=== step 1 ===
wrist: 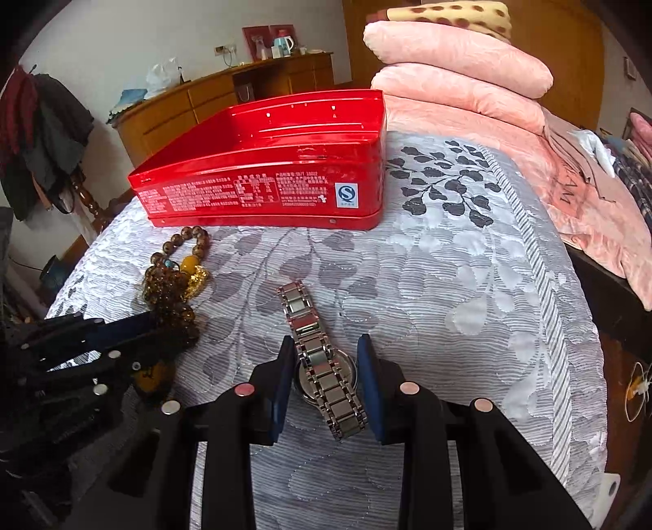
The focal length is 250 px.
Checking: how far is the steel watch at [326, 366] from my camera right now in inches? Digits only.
4.3
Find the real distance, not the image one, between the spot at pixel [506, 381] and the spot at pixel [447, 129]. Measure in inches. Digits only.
25.1
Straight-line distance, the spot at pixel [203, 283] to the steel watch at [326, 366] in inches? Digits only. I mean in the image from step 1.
4.3
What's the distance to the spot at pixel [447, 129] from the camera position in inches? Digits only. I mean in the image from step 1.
20.0
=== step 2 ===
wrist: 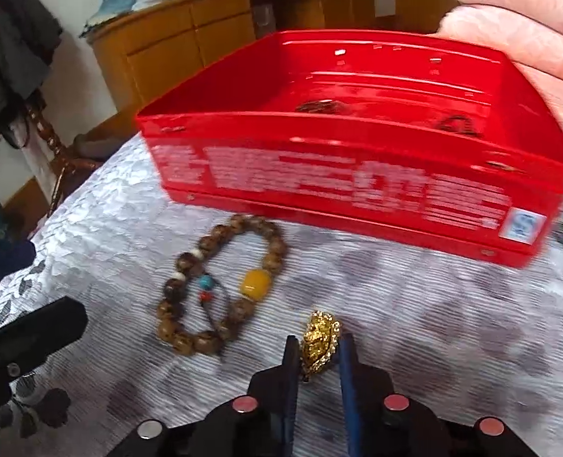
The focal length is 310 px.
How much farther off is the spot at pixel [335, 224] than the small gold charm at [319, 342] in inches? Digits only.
1.8
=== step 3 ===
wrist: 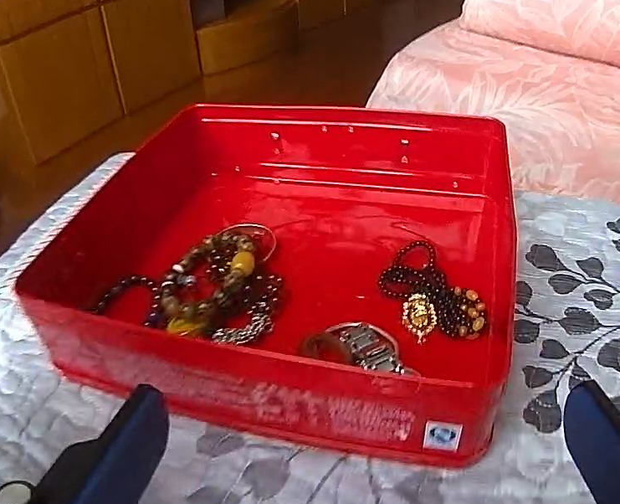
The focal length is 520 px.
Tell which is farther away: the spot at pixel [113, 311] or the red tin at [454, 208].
red tin at [454, 208]
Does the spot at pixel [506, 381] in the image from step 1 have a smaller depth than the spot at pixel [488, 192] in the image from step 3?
yes
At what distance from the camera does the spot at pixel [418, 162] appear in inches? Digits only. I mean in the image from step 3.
14.6
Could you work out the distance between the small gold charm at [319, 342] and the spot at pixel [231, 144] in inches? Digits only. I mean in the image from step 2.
4.1
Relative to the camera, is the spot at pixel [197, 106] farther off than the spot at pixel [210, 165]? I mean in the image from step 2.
yes
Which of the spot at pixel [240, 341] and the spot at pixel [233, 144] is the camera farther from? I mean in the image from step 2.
spot at pixel [233, 144]
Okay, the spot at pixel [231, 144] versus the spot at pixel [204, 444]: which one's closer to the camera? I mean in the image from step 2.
spot at pixel [204, 444]
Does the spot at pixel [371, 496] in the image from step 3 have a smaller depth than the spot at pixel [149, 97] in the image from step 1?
yes
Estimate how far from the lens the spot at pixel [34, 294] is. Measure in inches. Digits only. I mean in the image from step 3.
10.0
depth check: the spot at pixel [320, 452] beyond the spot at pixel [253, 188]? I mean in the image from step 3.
no
